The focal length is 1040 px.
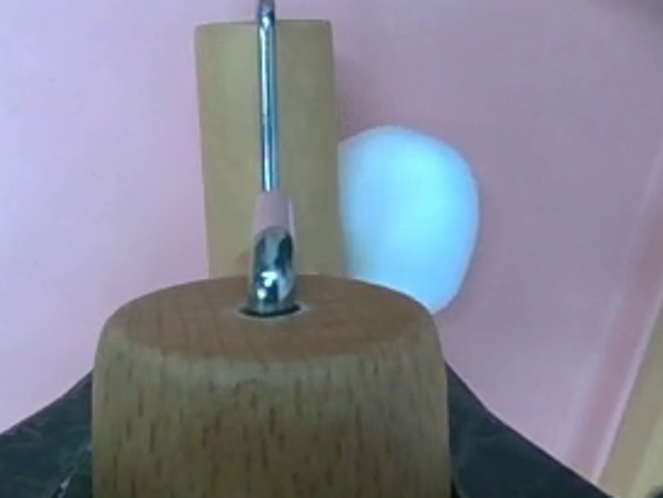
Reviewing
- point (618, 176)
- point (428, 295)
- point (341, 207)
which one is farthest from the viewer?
point (618, 176)

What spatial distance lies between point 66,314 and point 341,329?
20.0 centimetres

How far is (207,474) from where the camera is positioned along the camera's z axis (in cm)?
7.7

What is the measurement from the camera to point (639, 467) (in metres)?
0.301

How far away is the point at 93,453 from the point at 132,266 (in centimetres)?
18.9

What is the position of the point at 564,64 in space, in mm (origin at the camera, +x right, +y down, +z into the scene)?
(61, -49, 273)

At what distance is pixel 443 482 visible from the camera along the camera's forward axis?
0.085 metres

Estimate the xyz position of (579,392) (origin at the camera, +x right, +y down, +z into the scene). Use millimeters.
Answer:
(69, 40, 292)

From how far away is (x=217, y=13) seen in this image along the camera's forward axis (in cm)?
26.1

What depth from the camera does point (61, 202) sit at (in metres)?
0.266

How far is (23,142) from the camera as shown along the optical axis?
262 millimetres

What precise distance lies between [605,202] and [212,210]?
0.114 metres

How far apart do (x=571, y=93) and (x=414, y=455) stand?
20.9 cm

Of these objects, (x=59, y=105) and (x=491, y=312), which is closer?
(x=59, y=105)

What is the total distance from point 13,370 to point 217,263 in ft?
0.252

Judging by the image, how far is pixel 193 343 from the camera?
0.082m

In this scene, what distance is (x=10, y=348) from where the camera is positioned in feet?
0.894

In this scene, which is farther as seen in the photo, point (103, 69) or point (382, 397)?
point (103, 69)

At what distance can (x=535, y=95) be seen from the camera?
27.4cm

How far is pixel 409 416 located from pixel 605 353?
221mm

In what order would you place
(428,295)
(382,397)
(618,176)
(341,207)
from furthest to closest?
(618,176)
(428,295)
(341,207)
(382,397)

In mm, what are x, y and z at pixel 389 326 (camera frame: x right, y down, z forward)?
(5, 6, 87)

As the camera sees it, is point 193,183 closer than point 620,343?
Yes
